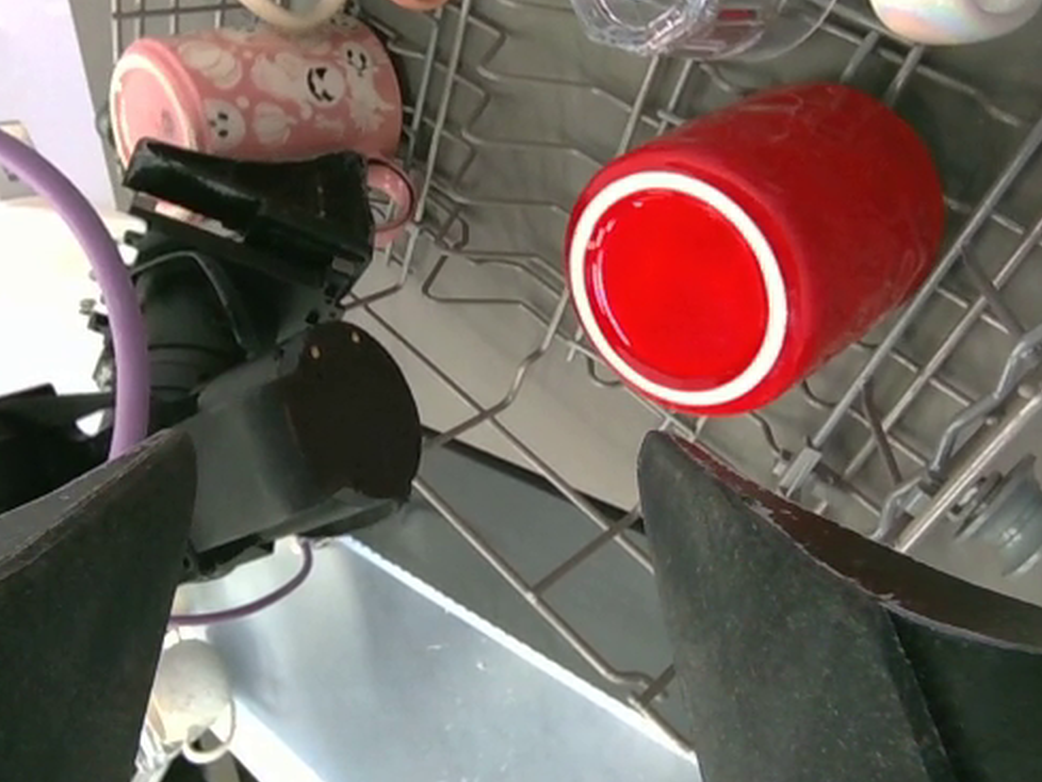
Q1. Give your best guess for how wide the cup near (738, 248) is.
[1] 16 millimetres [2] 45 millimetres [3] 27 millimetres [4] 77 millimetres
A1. 4

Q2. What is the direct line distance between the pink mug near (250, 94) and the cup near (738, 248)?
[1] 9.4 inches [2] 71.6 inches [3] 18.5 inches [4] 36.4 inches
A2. 1

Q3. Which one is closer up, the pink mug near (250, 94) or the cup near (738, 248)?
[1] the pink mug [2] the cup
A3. 2

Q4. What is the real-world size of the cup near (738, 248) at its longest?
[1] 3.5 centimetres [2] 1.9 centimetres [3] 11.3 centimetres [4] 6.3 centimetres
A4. 3

